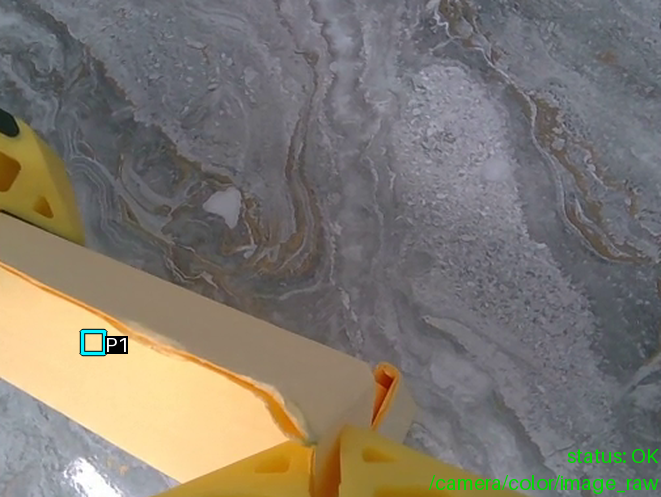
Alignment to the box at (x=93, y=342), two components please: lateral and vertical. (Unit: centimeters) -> left 5.3, then up 0.4
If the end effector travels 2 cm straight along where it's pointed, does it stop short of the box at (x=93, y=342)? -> Yes
